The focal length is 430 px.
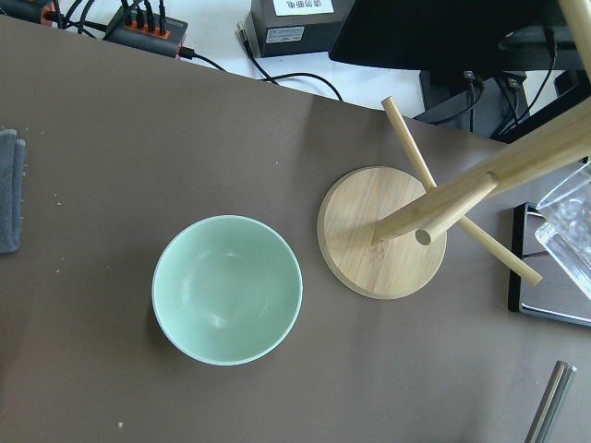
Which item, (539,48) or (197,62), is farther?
(197,62)

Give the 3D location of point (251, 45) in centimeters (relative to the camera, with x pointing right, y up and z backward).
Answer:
(-6.5, 25.3, -61.9)

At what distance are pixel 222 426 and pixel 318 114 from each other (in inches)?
13.77

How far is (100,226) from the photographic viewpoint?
43.2 centimetres

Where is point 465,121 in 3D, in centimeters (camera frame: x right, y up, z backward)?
(23.5, 13.7, -59.2)

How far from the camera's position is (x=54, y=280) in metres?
0.414

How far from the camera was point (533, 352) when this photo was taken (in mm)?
488

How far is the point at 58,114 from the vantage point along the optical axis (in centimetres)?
44.8

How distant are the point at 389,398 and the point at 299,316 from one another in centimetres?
12.7

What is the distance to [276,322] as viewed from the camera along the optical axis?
15.82 inches

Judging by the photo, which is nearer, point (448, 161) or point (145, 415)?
point (145, 415)

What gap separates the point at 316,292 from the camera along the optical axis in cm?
45.8

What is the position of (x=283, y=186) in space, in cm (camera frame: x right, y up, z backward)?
(-1.5, 3.7, -47.6)

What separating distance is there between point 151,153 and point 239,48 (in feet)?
0.806

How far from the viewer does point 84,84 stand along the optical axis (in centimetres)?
45.9

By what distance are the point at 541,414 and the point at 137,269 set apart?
43.0 cm

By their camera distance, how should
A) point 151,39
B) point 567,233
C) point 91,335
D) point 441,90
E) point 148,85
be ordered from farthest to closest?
point 441,90 → point 151,39 → point 148,85 → point 91,335 → point 567,233

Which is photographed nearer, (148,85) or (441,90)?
(148,85)

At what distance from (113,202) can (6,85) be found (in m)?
0.168

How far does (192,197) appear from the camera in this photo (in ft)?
1.493

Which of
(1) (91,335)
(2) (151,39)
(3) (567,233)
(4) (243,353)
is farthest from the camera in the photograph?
(2) (151,39)

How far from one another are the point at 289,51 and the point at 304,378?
444mm

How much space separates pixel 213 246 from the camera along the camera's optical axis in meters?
0.418
